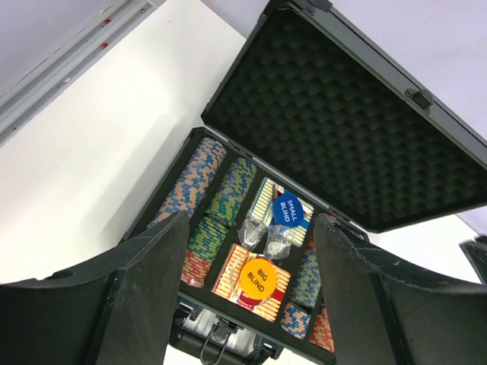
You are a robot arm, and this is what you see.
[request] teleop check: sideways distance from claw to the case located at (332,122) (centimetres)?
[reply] right by 10.0 centimetres
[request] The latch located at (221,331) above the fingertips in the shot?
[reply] no
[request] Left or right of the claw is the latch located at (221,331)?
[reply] left
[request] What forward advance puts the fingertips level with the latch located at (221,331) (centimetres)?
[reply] 1.6 centimetres
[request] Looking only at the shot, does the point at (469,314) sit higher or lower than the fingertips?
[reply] lower
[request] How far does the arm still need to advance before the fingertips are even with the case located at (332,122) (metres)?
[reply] 0.209 metres
